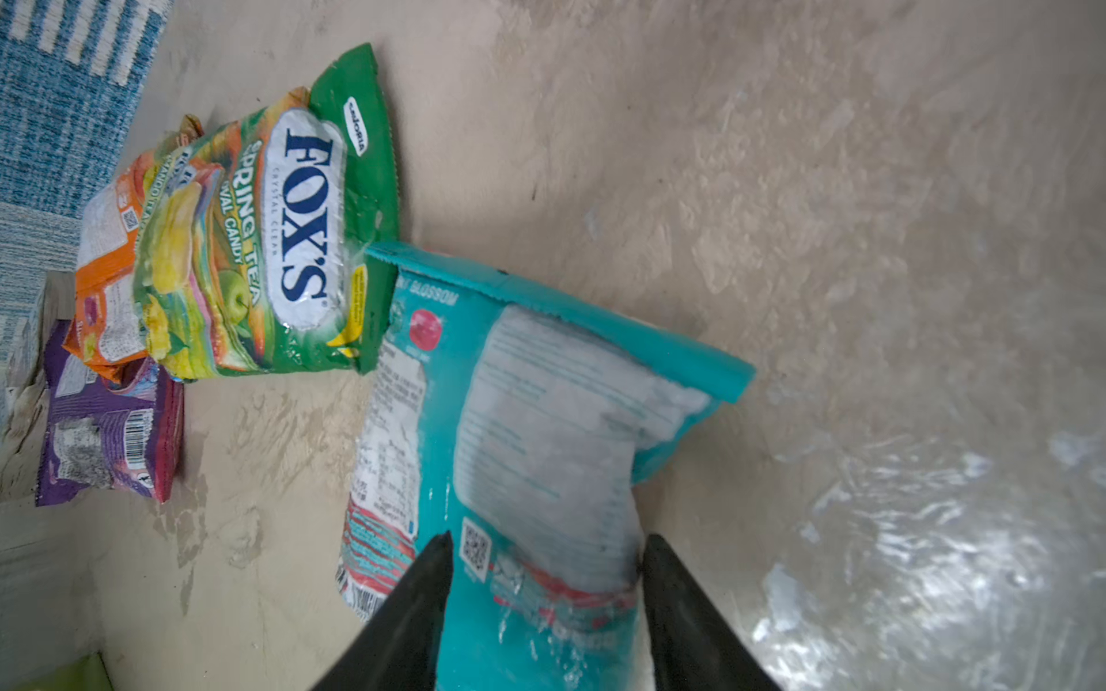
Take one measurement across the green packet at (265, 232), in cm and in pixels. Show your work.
True size ~ 12.1 cm
Opposite edges: (259, 110), (272, 372)
Apparent size = sqrt((272 - 259)**2 + (372 - 110)**2) = 262 px
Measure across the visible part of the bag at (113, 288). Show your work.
True size ~ 13.3 cm
Opposite edges: (93, 370), (148, 151)
Apparent size = sqrt((148 - 93)**2 + (370 - 151)**2) = 226 px
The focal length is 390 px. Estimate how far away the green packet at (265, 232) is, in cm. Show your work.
Distance = focal length * true size / apparent size = 390 * 12.1 / 262 = 18.0 cm
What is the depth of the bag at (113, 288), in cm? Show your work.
Distance = focal length * true size / apparent size = 390 * 13.3 / 226 = 23.0 cm
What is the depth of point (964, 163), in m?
0.092
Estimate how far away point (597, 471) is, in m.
0.086
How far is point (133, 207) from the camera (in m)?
0.241
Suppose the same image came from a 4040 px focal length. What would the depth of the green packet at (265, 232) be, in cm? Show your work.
Distance = focal length * true size / apparent size = 4040 * 12.1 / 262 = 186.6 cm
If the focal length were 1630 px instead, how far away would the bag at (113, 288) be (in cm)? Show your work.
Distance = focal length * true size / apparent size = 1630 * 13.3 / 226 = 95.9 cm
